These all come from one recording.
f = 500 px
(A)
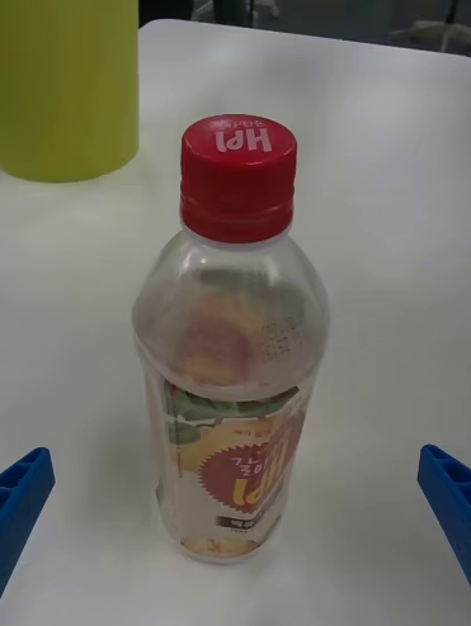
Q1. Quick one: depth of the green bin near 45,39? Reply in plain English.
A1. Estimated at 41.2 centimeters.

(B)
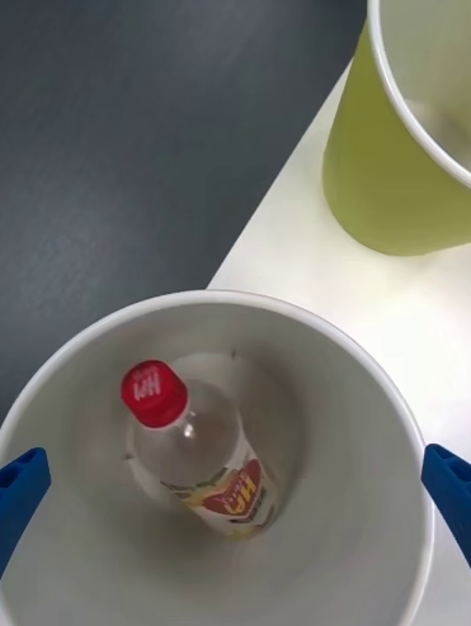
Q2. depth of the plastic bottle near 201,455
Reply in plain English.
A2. About 28.9 centimeters.

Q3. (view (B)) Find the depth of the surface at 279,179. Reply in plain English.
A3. 48.1 centimeters, roughly.

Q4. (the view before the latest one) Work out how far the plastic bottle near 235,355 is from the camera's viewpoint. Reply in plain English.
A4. Roughly 14.5 centimeters.

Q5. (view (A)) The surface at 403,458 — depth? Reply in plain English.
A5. Its depth is about 29.9 centimeters.

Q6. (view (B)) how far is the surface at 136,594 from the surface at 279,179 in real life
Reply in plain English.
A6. roughly 36.7 centimeters

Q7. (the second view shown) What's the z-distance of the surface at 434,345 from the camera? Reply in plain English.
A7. Its depth is about 47.2 centimeters.

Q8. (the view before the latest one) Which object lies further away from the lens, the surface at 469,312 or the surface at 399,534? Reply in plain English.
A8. the surface at 469,312

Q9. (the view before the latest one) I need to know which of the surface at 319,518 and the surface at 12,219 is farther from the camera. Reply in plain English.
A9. The surface at 12,219 is further away.

